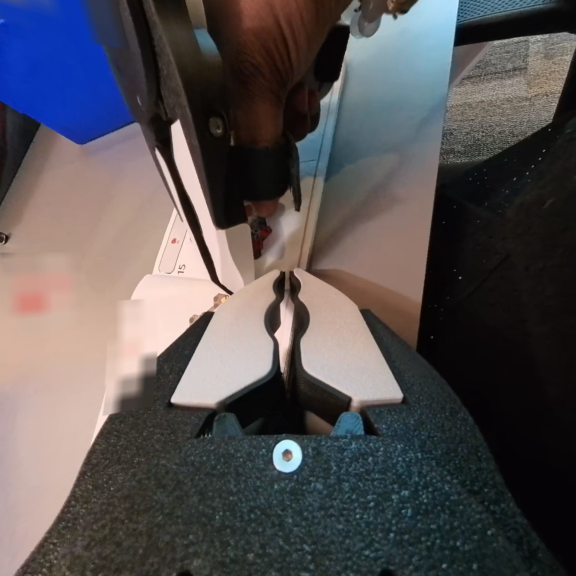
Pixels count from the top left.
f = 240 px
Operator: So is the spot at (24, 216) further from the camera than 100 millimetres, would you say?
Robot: yep
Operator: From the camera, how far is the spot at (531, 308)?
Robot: Around 106 millimetres.
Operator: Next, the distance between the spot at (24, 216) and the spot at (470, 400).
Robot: Close to 484 millimetres.
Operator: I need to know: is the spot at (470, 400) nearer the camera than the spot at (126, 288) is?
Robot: yep
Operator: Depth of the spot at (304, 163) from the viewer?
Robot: 170 millimetres from the camera.
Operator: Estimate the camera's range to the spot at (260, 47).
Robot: I'd estimate 85 millimetres.
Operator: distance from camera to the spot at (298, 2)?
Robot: About 81 millimetres from the camera.
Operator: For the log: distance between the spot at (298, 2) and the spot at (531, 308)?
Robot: Looks like 149 millimetres.
